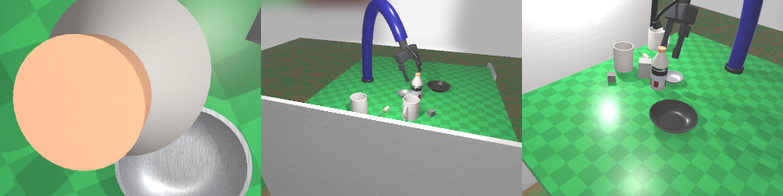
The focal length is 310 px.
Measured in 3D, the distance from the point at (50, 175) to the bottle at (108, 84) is 221 mm.
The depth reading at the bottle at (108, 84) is 65 mm.
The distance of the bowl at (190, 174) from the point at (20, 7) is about 181 mm.
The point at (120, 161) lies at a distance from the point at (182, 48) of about 146 mm.
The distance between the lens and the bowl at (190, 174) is 239 mm.
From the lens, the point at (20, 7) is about 240 mm away.
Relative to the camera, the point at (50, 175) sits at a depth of 264 mm.
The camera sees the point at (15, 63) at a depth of 250 mm.
